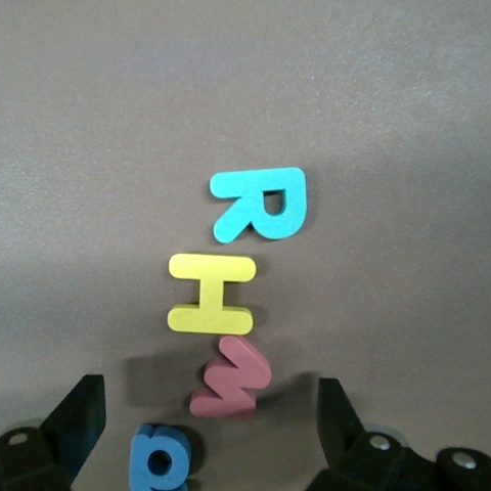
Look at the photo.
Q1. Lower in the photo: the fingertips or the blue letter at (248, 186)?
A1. the fingertips

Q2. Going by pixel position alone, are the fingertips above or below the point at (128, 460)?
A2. above

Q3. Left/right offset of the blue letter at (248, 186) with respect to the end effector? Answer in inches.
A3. 0.6 in right

